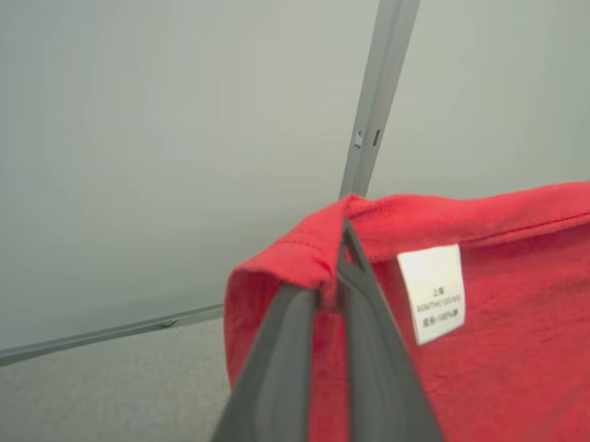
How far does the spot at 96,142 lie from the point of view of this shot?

Roughly 42.5 centimeters

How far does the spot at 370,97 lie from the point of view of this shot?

Roughly 51.5 centimeters

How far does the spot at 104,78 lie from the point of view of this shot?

Roughly 38.4 centimeters

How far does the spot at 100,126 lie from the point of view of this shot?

Roughly 41.5 centimeters

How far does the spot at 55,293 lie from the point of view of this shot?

Roughly 54.6 centimeters

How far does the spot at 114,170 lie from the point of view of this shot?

Roughly 45.6 centimeters

